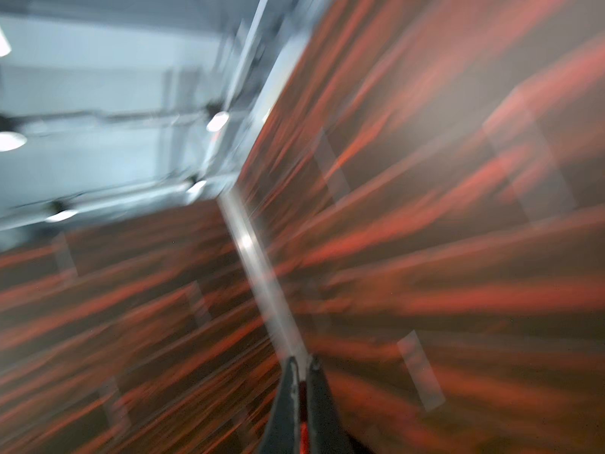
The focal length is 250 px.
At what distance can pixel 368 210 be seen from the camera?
0.415 m

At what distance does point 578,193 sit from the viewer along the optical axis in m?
0.222

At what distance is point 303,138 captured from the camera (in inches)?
19.31

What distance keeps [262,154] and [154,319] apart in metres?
0.494

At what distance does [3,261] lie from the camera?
0.564 metres

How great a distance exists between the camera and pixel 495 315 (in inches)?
12.01

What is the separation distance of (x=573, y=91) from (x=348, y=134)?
0.805ft

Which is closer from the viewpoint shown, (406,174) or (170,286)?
(406,174)

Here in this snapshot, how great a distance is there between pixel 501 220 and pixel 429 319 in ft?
0.569

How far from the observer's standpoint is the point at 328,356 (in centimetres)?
64.4

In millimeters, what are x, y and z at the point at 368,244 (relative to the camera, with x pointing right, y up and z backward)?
(113, -28, -436)

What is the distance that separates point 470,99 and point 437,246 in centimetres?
16.6

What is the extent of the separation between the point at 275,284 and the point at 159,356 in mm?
343

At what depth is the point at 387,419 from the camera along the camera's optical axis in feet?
1.715

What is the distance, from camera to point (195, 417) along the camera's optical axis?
647mm

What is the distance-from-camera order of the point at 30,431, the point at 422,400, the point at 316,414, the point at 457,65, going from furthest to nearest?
the point at 30,431 > the point at 422,400 > the point at 457,65 > the point at 316,414

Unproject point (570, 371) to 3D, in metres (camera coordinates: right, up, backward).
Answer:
(0.272, -0.137, -0.262)

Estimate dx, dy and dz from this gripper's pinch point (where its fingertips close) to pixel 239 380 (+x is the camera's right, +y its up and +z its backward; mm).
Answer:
(-175, -355, -625)

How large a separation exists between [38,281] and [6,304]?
2.46 inches

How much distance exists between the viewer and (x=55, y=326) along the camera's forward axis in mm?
573

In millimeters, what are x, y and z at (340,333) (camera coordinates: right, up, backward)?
(85, -223, -574)

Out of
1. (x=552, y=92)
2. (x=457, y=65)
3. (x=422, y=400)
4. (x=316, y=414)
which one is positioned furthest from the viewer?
(x=422, y=400)

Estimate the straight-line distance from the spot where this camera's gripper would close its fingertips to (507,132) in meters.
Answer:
0.287

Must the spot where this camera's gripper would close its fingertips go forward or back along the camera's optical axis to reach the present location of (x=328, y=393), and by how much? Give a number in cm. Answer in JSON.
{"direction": "back", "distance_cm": 2.1}

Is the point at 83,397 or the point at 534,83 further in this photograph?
the point at 83,397

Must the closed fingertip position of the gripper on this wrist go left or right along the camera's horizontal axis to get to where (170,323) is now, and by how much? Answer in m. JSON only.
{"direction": "left", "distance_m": 0.353}

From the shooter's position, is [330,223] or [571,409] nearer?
[571,409]
